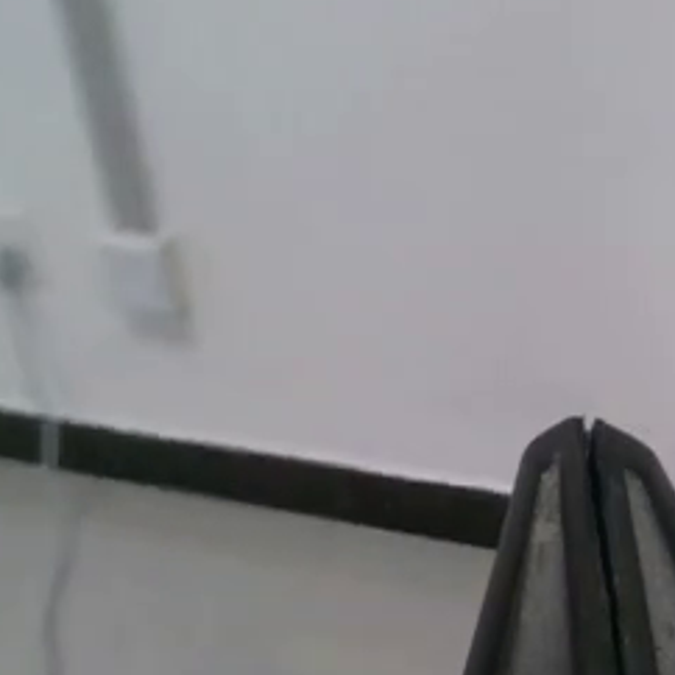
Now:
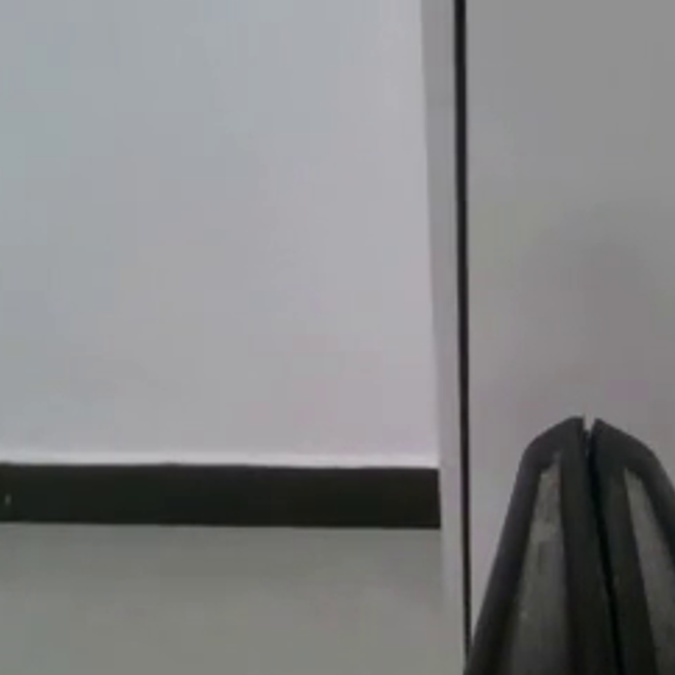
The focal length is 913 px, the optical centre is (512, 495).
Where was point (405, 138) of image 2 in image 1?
out of view
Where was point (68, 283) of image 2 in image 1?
[454, 330]
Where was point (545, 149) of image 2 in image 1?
out of view
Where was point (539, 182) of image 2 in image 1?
out of view
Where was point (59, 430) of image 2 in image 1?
[409, 447]
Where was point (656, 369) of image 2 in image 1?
out of view
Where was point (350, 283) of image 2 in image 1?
[672, 356]
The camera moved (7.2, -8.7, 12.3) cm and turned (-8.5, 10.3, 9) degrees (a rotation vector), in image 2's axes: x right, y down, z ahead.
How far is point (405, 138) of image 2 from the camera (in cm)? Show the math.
Same point in image 1: out of view, so can't triangulate
Depth ≈ 50.3 cm
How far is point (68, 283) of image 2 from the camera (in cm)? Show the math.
Same point in image 1: (454, 330)
Lens distortion: small
Without the rotation = (454, 330) rotated by (8.5, -10.3, -9) degrees = (242, 203)
Parallax in x = 242 - 68 = 174 px
Pixels from centre = 242 - 512 = -270 px
Depth = (focal length × move right - pixels from centre × move ahead) / parallax = (913 × 7.2 - (-270) × 12.3) / 174 = (6573.6 - (-3321)) / 174 = 9894.6 / 174 = 56.9 cm
